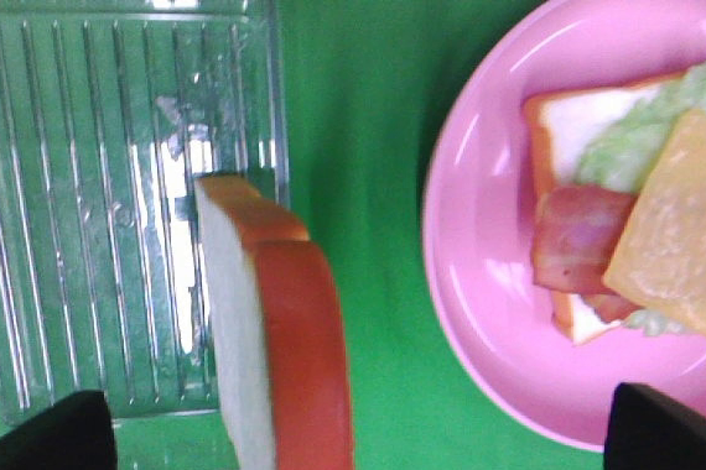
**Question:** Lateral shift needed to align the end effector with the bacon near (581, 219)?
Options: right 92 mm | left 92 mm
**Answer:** right 92 mm

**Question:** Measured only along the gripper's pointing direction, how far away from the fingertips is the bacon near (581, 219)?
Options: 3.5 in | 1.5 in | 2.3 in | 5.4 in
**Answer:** 5.4 in

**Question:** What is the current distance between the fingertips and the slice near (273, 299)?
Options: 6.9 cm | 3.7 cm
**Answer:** 3.7 cm

